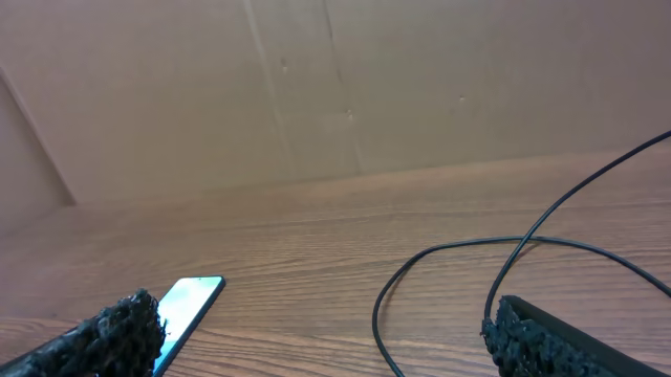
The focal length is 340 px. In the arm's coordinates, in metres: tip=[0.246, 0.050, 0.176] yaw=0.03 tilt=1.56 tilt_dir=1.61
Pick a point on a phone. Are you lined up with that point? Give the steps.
Phone: at (185, 304)
Going straight down, the gripper lands: below the picture
Offset right in the picture: about -0.228 m
Offset up in the picture: about 0.238 m
Picture right, in the arm's axes = (cos(yaw), sin(yaw)) = (cos(0.03), sin(0.03)) = (1.000, 0.030)
Picture up, in the arm's axes = (-sin(yaw), cos(yaw)) = (-0.030, 1.000)
Move = offset right * picture right + offset up * picture up = -0.228 * (1.000, 0.030) + 0.238 * (-0.030, 1.000) = (-0.235, 0.231) m
Goal = tip + move = (0.246, 0.050) + (-0.235, 0.231) = (0.011, 0.281) m
Length of the move = sqrt((-0.235)^2 + 0.231^2) = 0.330 m
Lined up (within 0.02 m)? 0.330 >= 0.02, so no
